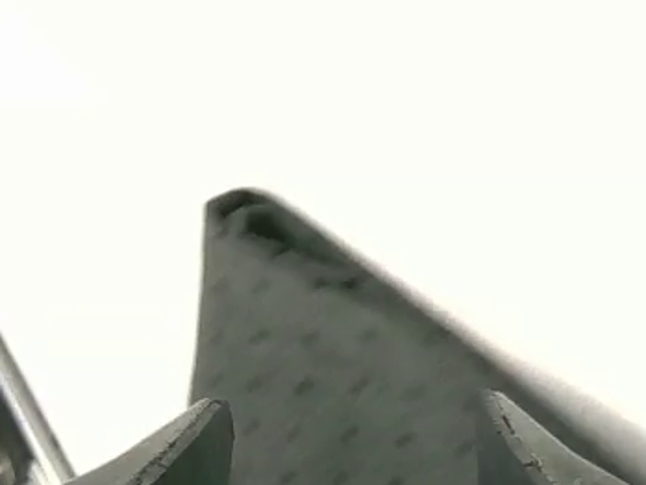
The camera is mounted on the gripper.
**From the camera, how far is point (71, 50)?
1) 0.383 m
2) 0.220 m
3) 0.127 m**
1)

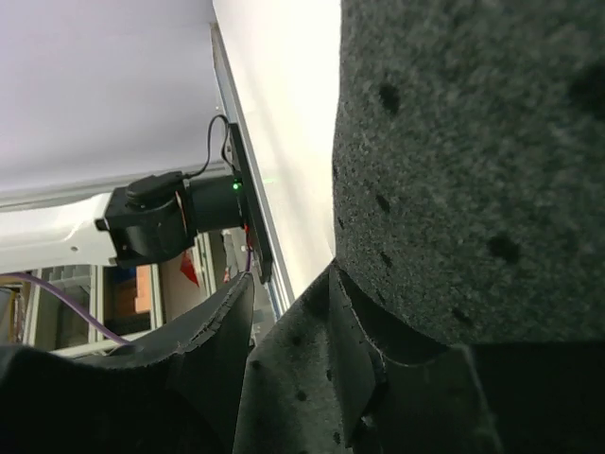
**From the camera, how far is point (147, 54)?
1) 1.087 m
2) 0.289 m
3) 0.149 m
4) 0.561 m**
4)

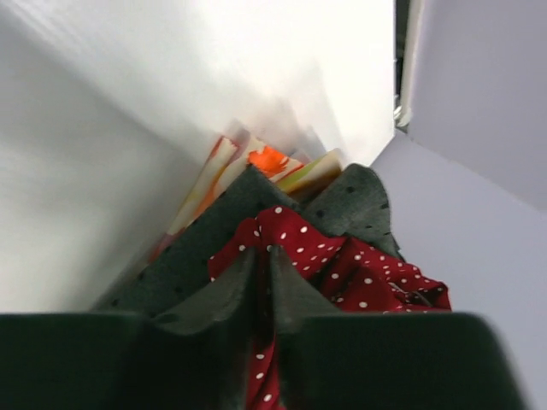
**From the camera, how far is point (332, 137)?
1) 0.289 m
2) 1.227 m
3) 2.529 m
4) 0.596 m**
1)

